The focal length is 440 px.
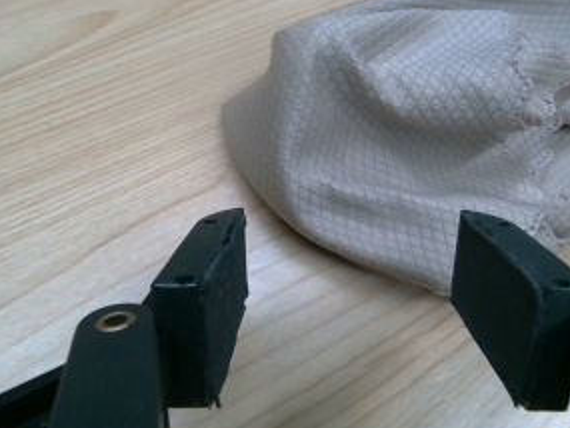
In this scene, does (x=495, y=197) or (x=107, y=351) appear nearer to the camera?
(x=107, y=351)

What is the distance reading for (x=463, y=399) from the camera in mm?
111

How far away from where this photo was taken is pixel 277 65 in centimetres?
13.3

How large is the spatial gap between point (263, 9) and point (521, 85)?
114 millimetres

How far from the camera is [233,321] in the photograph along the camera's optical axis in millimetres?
87

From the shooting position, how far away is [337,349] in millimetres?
116

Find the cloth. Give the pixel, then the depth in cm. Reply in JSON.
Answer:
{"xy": [425, 129], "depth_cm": 13.0}

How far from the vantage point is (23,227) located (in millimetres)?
129

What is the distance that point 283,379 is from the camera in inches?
4.39

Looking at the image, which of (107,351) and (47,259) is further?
(47,259)

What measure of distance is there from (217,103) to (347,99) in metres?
0.05

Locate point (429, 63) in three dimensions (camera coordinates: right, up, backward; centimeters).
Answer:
(4.4, 4.6, -13.0)

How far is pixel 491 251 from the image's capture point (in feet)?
0.26

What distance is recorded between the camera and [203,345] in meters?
0.07

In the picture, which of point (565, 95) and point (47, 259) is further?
point (565, 95)

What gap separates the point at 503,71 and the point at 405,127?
0.111ft

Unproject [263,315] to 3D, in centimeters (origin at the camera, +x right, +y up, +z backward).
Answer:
(-0.6, -2.8, -12.0)

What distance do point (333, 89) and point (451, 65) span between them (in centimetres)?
3.7
